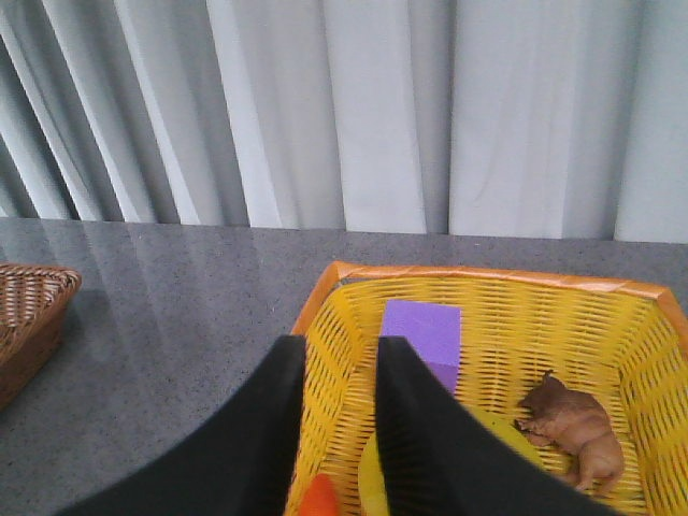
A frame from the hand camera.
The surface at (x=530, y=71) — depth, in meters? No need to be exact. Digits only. 0.53
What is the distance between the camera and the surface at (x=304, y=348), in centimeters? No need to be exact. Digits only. 11
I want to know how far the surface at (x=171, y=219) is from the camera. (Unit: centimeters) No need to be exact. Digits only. 79
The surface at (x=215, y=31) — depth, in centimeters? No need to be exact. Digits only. 58
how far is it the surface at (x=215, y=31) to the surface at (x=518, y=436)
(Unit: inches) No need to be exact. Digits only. 20
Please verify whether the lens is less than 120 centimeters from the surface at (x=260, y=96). yes
